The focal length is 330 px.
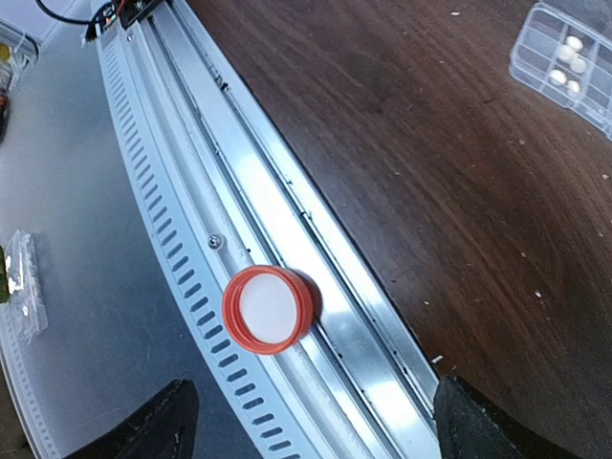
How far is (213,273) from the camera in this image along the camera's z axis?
0.686 feet

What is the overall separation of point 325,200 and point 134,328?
0.602ft

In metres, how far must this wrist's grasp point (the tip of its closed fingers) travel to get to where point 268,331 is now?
0.10

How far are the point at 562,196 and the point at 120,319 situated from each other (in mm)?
332

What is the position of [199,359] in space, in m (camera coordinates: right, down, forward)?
(-0.078, 0.092, 0.205)

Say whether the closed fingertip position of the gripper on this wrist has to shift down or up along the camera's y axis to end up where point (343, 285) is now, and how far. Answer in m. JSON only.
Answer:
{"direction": "up", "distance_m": 0.021}

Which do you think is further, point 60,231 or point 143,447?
point 60,231

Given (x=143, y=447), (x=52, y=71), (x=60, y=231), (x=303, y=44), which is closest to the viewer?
(x=143, y=447)

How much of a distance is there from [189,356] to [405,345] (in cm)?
14.7

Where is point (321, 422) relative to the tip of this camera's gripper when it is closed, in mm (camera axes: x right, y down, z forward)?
(5, 65, 83)

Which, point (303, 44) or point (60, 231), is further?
point (60, 231)

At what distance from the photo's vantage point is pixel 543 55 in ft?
0.50

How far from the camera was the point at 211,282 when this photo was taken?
0.686 ft

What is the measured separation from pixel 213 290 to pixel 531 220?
0.664 feet

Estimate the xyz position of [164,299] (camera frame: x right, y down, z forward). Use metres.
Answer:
(-0.108, 0.054, 0.220)

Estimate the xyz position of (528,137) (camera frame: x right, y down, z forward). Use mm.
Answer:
(131, -54, 160)

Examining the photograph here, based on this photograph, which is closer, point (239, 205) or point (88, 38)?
point (239, 205)

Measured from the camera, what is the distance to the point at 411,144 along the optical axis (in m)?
0.18

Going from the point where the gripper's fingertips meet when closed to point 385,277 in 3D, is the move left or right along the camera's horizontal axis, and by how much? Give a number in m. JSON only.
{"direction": "right", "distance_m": 0.040}

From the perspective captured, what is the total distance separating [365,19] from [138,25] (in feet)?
0.88

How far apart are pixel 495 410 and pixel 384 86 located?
18.8 cm

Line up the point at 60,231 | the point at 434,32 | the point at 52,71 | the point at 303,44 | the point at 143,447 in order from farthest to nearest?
the point at 52,71
the point at 60,231
the point at 303,44
the point at 434,32
the point at 143,447

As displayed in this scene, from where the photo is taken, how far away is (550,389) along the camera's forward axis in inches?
5.38

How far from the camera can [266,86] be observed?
0.22 meters

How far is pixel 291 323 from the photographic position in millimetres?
182

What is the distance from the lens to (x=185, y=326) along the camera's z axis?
8.34 inches

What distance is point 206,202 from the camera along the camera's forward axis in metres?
0.22
